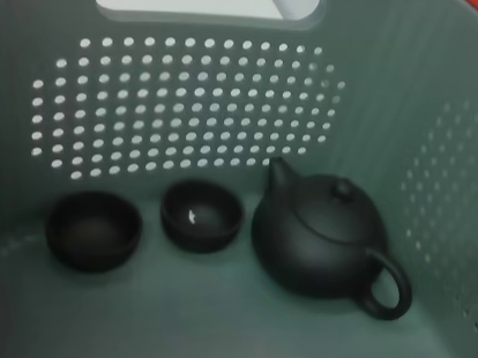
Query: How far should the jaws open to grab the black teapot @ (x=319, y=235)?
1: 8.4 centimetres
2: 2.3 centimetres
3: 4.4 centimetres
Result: 1: 8.4 centimetres
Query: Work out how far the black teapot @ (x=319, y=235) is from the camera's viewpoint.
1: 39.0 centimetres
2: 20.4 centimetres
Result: 1: 39.0 centimetres
